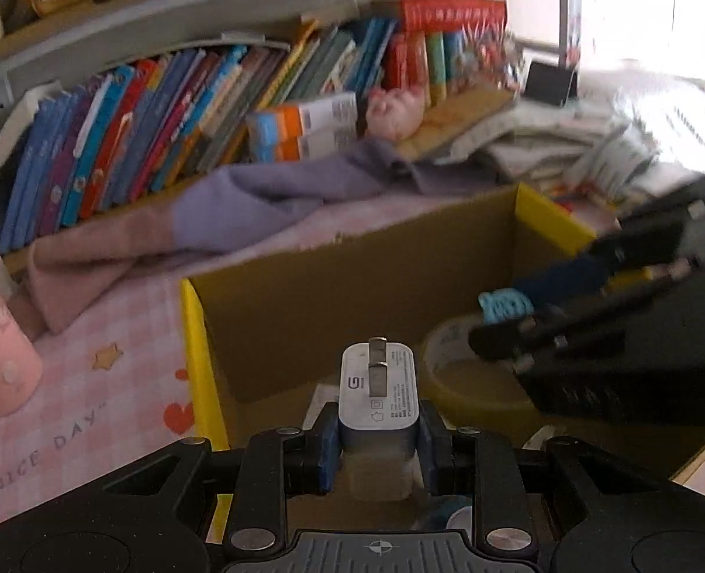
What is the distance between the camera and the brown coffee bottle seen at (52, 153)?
not in this picture

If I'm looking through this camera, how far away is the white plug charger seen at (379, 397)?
12.4 centimeters

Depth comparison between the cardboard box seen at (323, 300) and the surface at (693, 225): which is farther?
the cardboard box seen at (323, 300)

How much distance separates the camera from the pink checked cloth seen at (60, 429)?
30.4 centimeters

